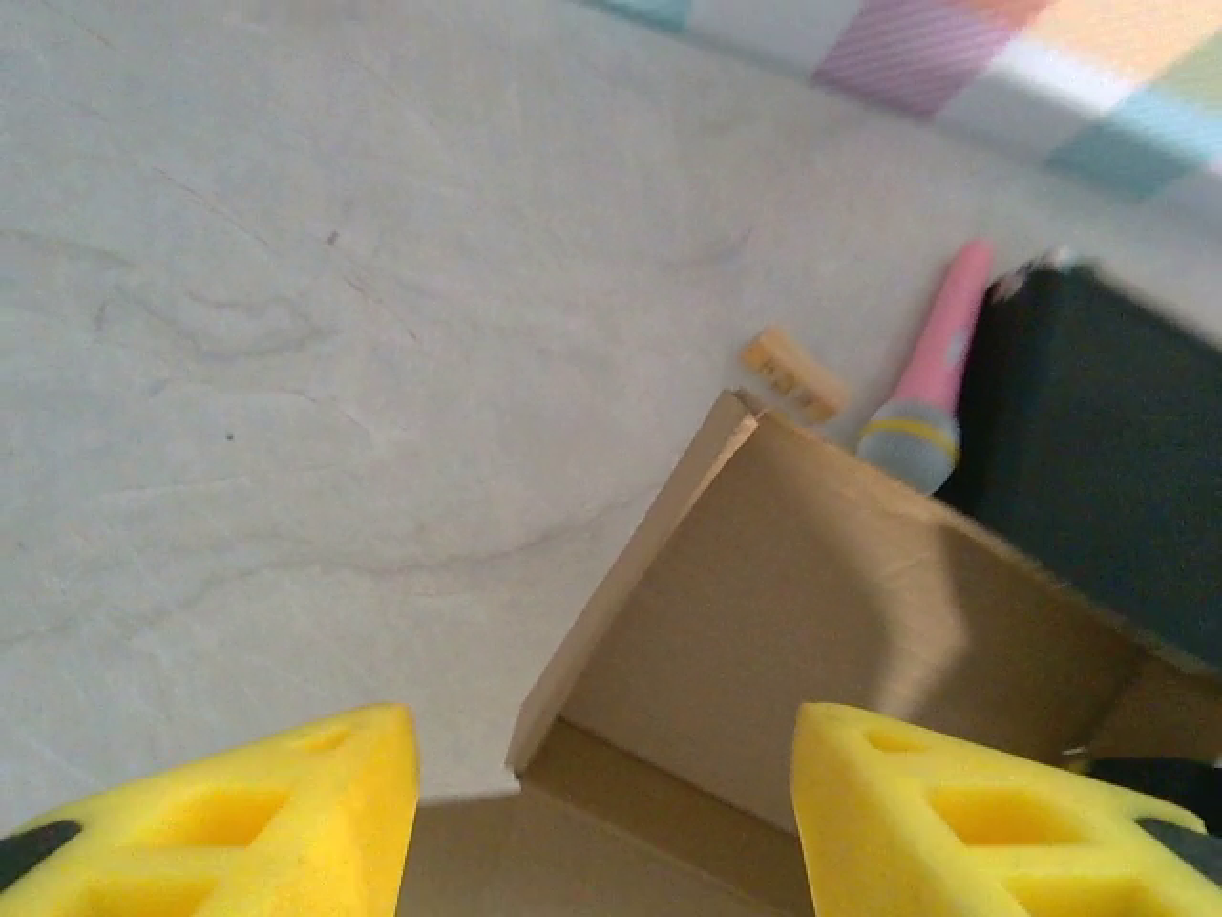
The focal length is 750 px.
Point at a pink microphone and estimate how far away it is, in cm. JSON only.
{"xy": [909, 438], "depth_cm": 39.1}
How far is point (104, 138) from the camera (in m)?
0.366
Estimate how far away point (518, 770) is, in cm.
23.8
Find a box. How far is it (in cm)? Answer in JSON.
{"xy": [787, 577], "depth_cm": 26.4}
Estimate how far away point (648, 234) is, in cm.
42.8
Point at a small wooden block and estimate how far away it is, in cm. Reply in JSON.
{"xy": [774, 354], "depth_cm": 40.1}
